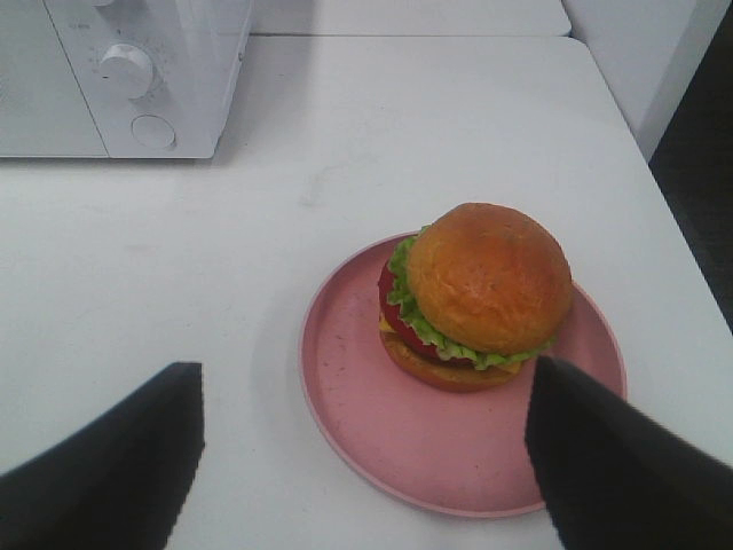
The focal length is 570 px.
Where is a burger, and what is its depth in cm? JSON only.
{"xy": [477, 287], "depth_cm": 32.3}
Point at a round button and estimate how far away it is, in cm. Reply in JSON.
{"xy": [154, 132], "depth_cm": 49.3}
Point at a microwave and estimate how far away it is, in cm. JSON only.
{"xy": [112, 79], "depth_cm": 43.5}
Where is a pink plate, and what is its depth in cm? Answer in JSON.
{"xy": [443, 452], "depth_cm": 35.3}
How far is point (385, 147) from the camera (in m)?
0.55
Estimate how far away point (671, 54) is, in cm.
51.8
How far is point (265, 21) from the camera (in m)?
0.71
